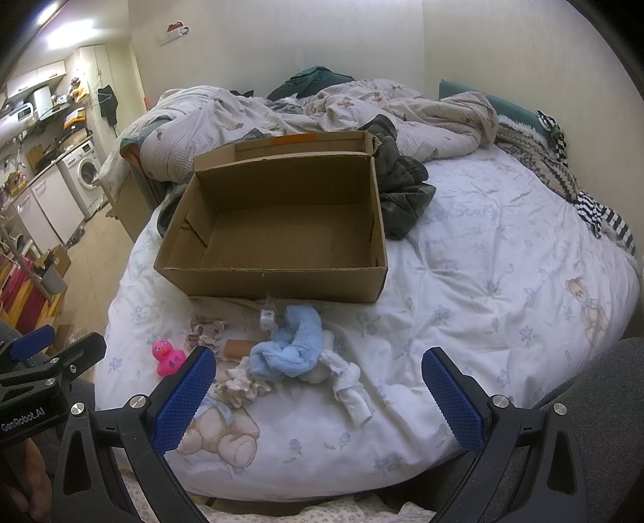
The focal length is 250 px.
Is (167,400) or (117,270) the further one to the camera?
(117,270)

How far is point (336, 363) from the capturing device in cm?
23.1

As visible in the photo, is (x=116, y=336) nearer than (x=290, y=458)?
No

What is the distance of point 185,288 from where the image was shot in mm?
313

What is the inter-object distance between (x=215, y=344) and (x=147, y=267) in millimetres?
257

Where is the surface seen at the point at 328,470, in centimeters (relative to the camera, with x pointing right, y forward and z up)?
(0.8, 19.1, -18.9)

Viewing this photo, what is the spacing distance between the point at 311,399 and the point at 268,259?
0.705ft

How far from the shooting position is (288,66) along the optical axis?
1187 mm

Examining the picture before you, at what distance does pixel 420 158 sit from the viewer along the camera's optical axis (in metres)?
0.57

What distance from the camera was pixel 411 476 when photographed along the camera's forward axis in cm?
18.4

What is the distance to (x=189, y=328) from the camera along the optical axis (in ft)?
1.01

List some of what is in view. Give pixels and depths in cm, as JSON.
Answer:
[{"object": "pink rubber duck", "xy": [167, 356], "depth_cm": 24.0}, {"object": "cardboard tube", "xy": [240, 348], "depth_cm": 27.6}, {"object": "fluffy blue cloth", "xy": [294, 346], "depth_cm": 24.0}, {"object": "frilly beige scrunchie", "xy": [205, 328], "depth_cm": 30.3}, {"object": "cream scrunchie", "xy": [242, 386], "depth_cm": 22.1}]

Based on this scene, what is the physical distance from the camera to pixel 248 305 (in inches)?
12.69

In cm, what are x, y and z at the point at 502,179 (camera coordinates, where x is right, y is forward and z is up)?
(54.0, 54.5, 29.5)

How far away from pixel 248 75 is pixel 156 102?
2.366 ft

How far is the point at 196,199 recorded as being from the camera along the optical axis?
1.156 feet

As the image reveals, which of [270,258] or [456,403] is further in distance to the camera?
[270,258]

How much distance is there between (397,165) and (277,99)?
1261mm
